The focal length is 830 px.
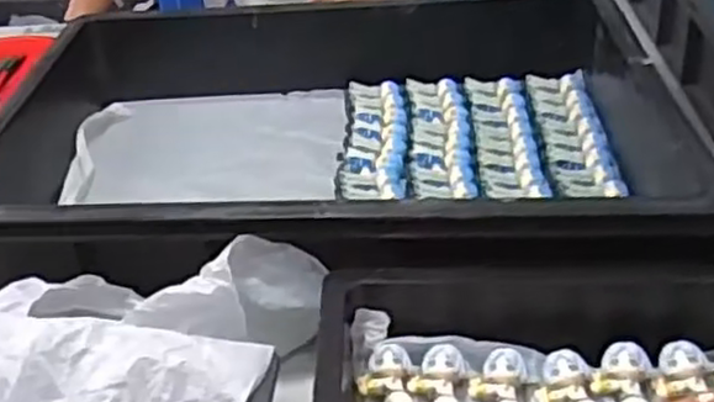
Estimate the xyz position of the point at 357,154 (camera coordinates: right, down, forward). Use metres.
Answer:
(-0.001, -0.045, 0.803)

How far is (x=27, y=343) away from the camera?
0.496m

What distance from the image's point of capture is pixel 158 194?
2.594 ft

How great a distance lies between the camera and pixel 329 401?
1.568 ft

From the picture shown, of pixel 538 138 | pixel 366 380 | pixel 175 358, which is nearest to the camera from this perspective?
pixel 175 358

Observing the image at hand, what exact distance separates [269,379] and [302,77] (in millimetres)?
497

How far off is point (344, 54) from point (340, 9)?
53 mm

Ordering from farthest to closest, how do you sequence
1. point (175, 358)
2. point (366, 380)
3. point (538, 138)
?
point (538, 138)
point (366, 380)
point (175, 358)

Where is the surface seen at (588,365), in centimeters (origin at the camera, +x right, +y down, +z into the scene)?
(14.0, 9.9, 54.9)

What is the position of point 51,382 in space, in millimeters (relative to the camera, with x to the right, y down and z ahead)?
(-183, 108, 492)

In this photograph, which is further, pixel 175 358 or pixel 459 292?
pixel 459 292

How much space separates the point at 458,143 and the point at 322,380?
373 millimetres

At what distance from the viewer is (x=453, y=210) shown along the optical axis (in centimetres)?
57.7

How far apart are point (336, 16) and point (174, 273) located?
1.316 feet

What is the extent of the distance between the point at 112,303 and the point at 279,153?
11.36 inches

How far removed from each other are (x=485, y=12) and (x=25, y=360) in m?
0.580

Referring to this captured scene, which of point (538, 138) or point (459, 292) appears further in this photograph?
point (538, 138)

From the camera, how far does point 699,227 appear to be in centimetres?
57.7

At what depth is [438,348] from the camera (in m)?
0.557

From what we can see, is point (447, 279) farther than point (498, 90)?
No

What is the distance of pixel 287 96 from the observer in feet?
3.059

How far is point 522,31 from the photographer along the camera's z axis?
87.7 cm

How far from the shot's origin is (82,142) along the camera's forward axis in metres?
0.849
